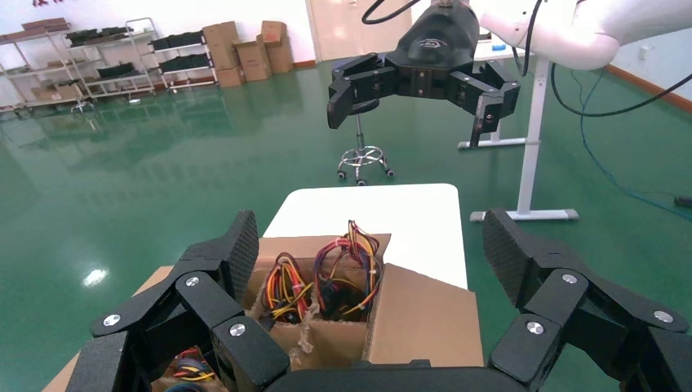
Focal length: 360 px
Measured in 3D, the distance from the box @ (415, 319) to the surface at (20, 275) is 9.3 feet.
Depth comparison of the surface at (79, 227) and the white tabletop @ (368, 212): the farther is the surface at (79, 227).
Subtracting the depth of the surface at (20, 275) from that of the surface at (115, 22) gives 11.1 feet.
The scene depth at the surface at (99, 278) is 7.0 feet.
Of the box @ (415, 319) and the surface at (327, 26), the more distant from the viewpoint is the surface at (327, 26).
The surface at (392, 287) lies at roughly 1.5 feet from the camera.
The white tabletop @ (368, 212) lies at a distance from the surface at (392, 287) of about 2.1 feet.
The distance from the camera to the surface at (413, 152) is 9.1 feet.
